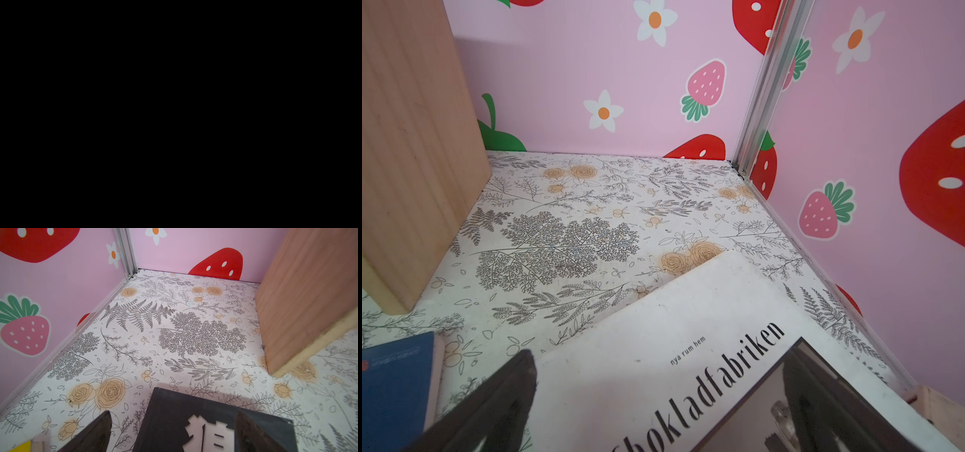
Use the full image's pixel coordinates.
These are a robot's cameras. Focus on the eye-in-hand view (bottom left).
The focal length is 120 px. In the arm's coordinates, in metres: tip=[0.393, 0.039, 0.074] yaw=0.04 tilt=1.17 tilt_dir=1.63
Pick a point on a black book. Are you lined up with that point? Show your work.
Black book: pixel (174, 408)
Going straight down, the gripper lands at: (174, 430)
Error right in the image ≈ 0.001 m
Error up in the image ≈ 0.020 m
Image right, in the arm's axes = (cos(yaw), sin(yaw)) = (cos(0.04), sin(0.04)) = (0.999, 0.040)
Image up, in the arm's axes = (-sin(yaw), cos(yaw)) = (-0.040, 0.999)
Move = error right · image right + error up · image up = 0.001 · (0.999, 0.040) + 0.020 · (-0.040, 0.999) = (0.000, 0.020) m
New position = tip + move = (0.393, 0.039) + (0.000, 0.020) = (0.393, 0.059) m
Length of the move = √(0.000² + 0.020²) = 0.02000 m
Lined up (within 0.02 m)? 0.02000 ≥ 0.02, so no
